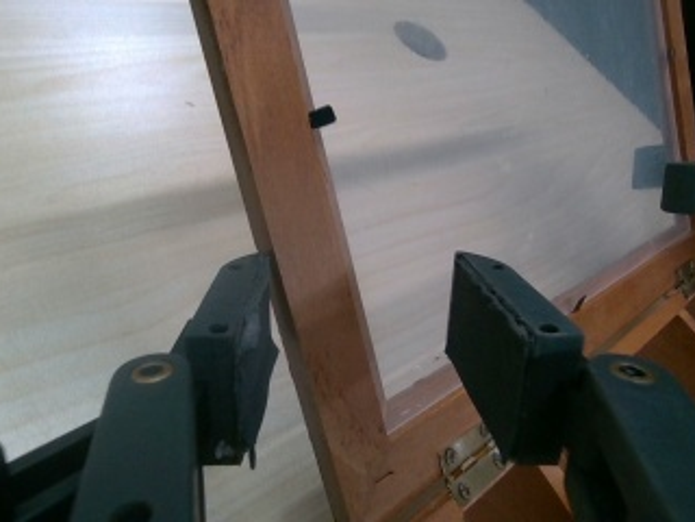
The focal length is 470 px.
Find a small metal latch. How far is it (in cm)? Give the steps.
Pixel: (472, 464)
Edges: (456, 442), (486, 488)
Size in pixels = sqrt((486 - 456)^2 + (488 - 442)^2) = 55 px
Actual size: about 1.3 cm
Distance = focal length * actual size / size in pixels = 470 * 1.3 / 55 = 11.1 cm
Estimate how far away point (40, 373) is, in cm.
14.8
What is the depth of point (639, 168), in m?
0.208
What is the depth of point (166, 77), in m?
0.243
